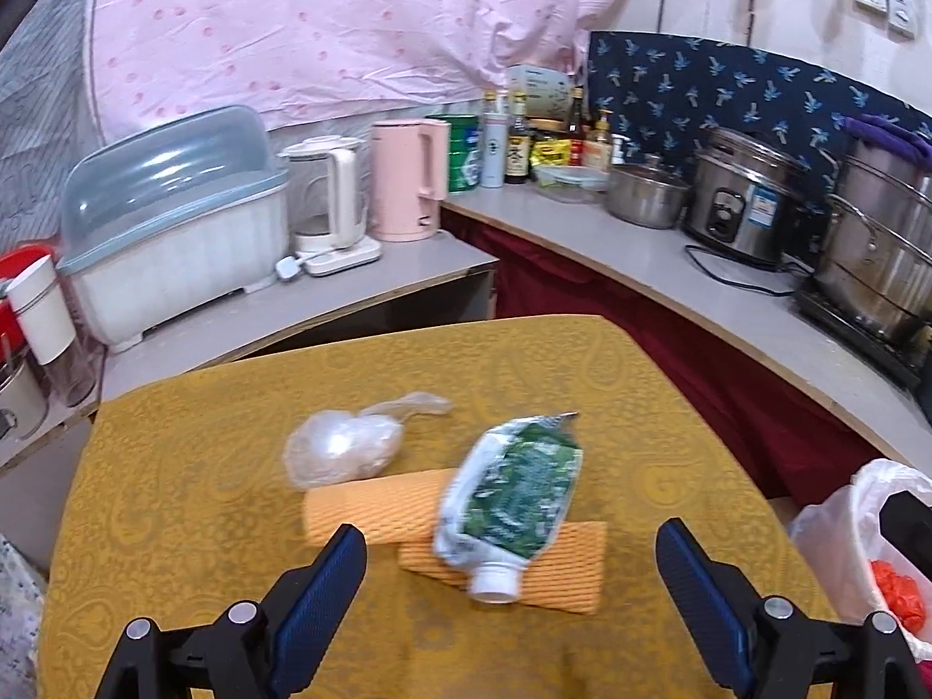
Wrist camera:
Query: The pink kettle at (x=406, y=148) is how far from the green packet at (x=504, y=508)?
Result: 26.3 inches
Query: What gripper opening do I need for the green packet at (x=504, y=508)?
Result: 3.0 inches
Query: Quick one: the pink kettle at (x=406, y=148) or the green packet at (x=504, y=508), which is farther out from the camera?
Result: the pink kettle
